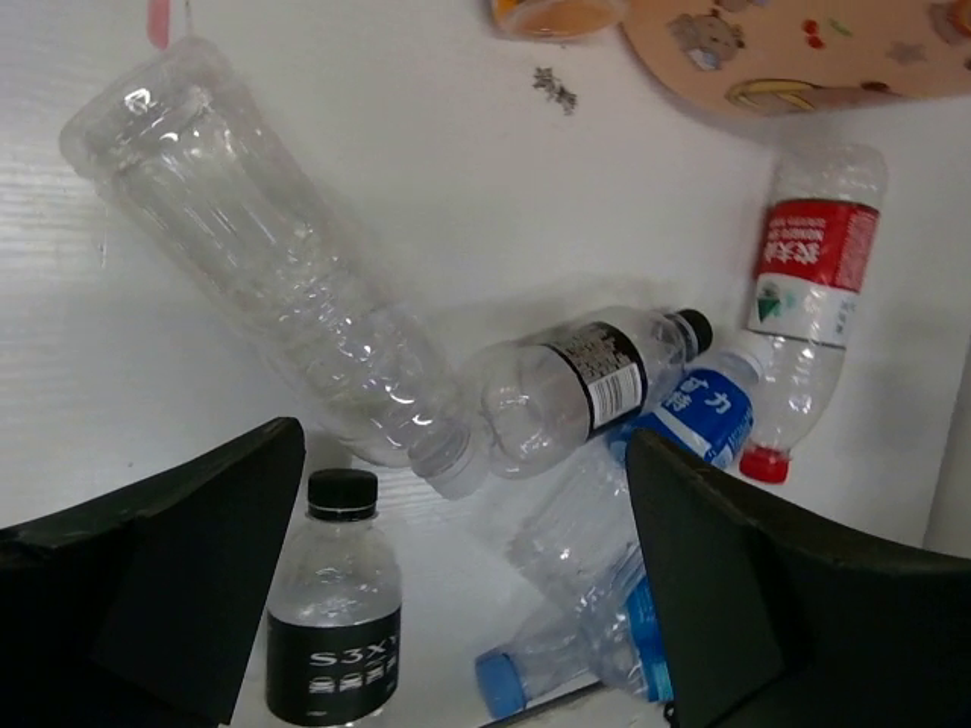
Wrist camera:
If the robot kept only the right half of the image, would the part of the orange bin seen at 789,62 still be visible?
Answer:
yes
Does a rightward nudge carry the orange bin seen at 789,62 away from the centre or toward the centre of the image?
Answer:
away from the centre
